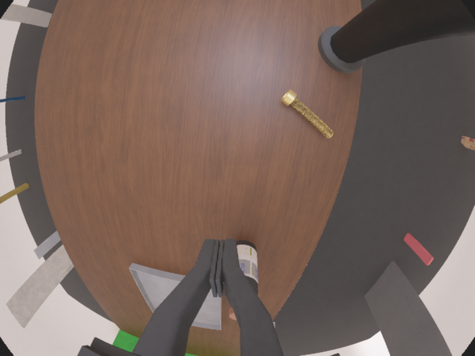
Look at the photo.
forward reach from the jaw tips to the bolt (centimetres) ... 17.5
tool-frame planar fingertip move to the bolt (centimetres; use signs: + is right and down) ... [+12.0, -10.0]
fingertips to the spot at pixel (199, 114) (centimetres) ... 23.0
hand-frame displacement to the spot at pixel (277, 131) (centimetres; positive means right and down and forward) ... [+7.8, -6.7, +19.6]
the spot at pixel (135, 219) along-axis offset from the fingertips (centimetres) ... 22.0
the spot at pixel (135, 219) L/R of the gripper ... left
